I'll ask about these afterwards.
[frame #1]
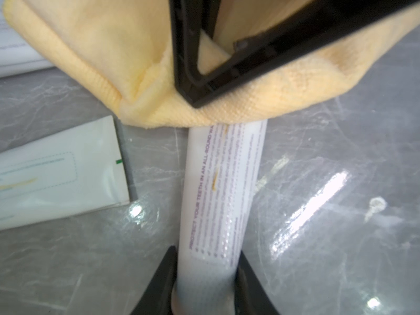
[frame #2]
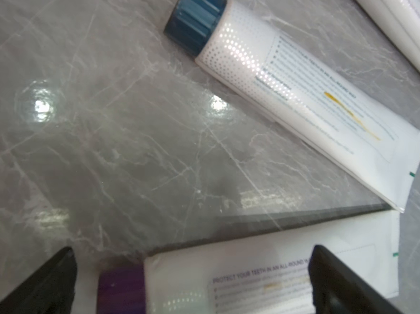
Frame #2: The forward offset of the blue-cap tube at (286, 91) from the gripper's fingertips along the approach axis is 4 cm.
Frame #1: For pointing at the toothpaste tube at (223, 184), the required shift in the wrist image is up.
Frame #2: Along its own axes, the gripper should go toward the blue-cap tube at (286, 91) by 4 cm right and 5 cm up.
